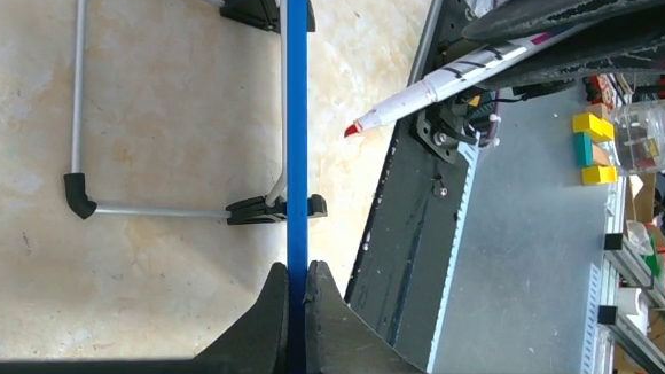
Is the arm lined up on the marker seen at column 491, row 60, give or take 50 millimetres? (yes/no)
No.
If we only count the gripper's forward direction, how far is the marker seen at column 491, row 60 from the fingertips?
0.065 metres.
